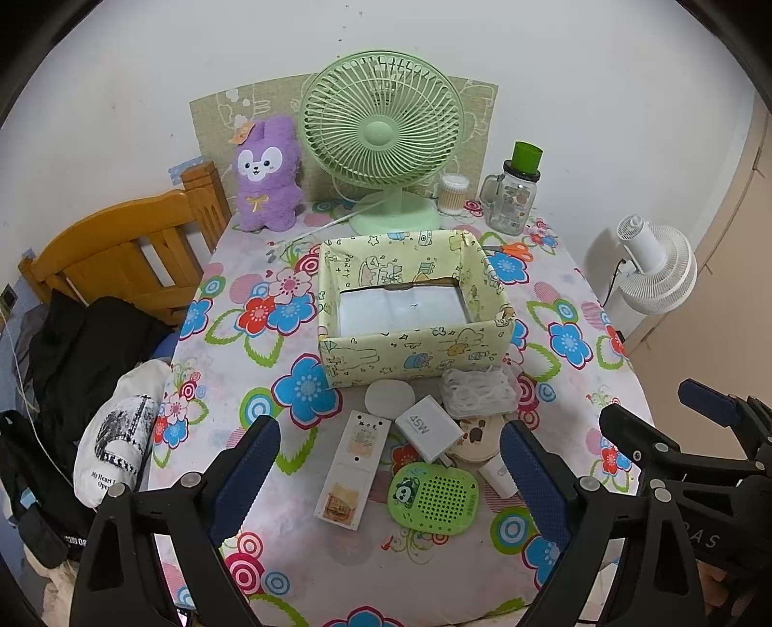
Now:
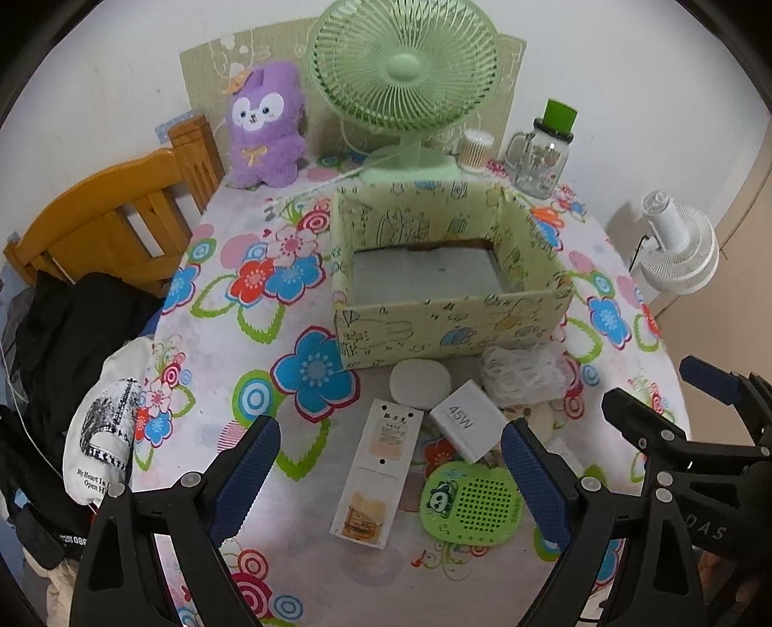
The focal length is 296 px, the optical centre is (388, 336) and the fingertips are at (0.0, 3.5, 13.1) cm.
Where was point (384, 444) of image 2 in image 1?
[359, 445]
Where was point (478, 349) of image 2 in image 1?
[439, 371]
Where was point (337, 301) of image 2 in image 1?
[320, 333]
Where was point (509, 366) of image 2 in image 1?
[465, 385]
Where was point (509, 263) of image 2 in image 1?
[469, 298]
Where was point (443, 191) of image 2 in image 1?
[411, 240]
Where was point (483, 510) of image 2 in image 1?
[442, 503]
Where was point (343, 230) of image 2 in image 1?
[329, 276]
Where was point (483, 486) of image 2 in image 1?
[441, 483]
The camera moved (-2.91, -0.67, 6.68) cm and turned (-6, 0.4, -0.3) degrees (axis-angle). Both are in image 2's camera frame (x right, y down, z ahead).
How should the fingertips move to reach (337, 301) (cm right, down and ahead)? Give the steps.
Same point in image 1: (320, 333)
Lens distortion: small
Corrected for the turn = (320, 333) rotated by (6, -0.4, 0.3) degrees = (317, 301)
Disparity in x = 317 - 337 = -20 px
Pixels from centre = 317 - 388 = -71 px
Depth = (focal length × move right - pixels from centre × move ahead) / disparity = (296 × (-2.91) - (-71) × 6.68) / (-20) = (-861.36 - (-474.28)) / (-20) = -387.08 / (-20) = 19.4 cm
Right of the camera = (x - centre x) × depth / focal length = (337 - 388) × 19.4 / 296 = -3.3 cm
Down from the camera = (y - centre y) × depth / focal length = (301 - 336) × 19.4 / 296 = -2.3 cm
From the fingertips = (right, down, depth) - fingertips = (-3.3, -2.3, 19.4) - (0.0, 3.5, 13.1) = (-3.3, -5.8, 6.3) cm
Between the fingers? no
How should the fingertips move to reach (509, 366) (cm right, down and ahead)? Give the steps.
Same point in image 1: (465, 385)
Lens distortion: too large to triangulate
Depth ≈ 25.2 cm
Right of the camera ≈ 11.0 cm
Down from the camera ≈ 2.7 cm
From the fingertips = (right, down, depth) - fingertips = (11.0, 2.7, 25.2) - (0.0, 3.5, 13.1) = (11.0, -0.8, 12.1) cm
Between the fingers? no
